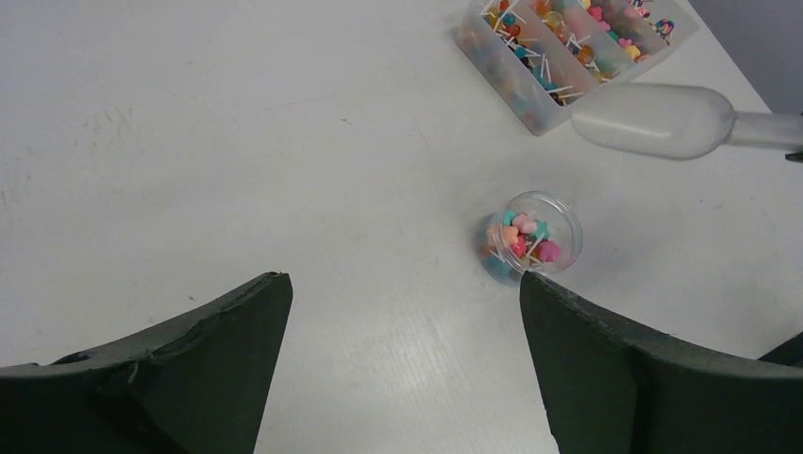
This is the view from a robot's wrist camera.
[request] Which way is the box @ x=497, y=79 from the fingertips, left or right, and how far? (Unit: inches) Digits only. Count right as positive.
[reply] 4.3
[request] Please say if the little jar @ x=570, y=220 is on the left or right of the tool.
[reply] right
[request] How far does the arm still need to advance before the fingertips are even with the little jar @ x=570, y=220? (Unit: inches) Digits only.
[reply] 7.4
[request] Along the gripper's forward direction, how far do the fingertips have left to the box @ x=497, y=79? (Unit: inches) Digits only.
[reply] 15.0
